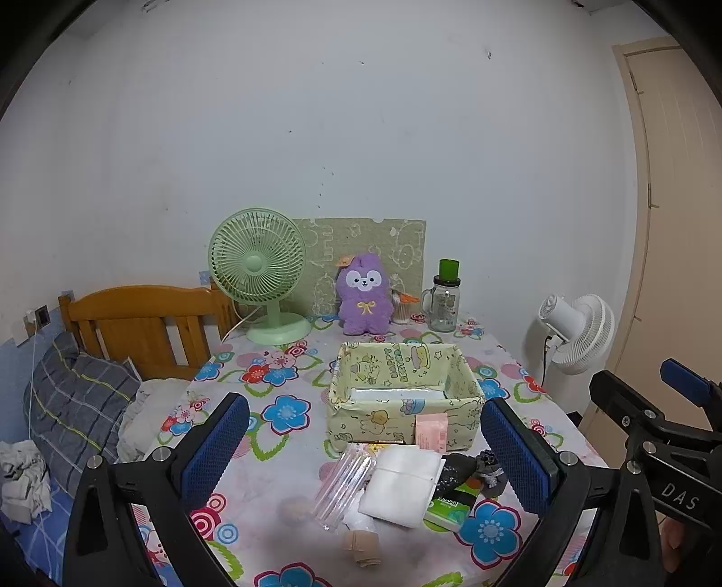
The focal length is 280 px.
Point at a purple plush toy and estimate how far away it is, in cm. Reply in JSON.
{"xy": [362, 284], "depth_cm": 69.1}
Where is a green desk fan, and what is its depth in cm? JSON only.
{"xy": [256, 249], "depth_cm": 51.2}
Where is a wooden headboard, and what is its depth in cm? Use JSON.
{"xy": [129, 314], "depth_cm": 71.3}
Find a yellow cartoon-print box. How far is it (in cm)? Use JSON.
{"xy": [382, 384], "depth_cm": 46.0}
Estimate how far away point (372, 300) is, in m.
0.680
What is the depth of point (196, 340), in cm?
77.3
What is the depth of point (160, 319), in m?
0.743
